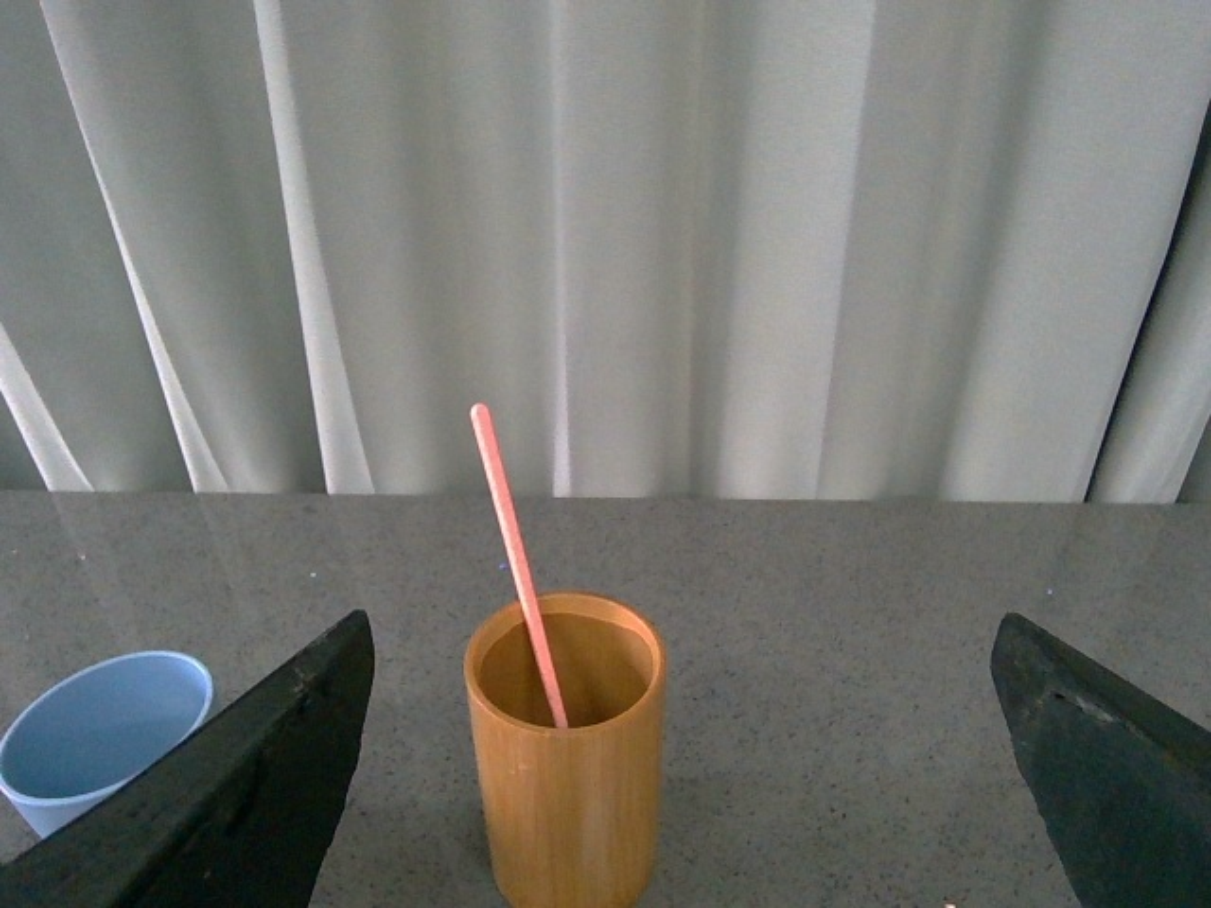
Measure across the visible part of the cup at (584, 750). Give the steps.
Actual size ≈ 7.4 cm
Opposite edges: (475, 750), (659, 750)
Size in pixels = 659 - 475 = 184 px
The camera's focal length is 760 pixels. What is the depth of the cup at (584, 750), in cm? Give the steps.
Depth = focal length · actual size / size in pixels = 760 · 7.4 / 184 = 30.6 cm
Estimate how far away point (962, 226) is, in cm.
54.9
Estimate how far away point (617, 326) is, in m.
0.576
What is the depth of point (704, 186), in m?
0.541
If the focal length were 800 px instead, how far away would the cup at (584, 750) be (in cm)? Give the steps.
Depth = focal length · actual size / size in pixels = 800 · 7.4 / 184 = 32.2 cm
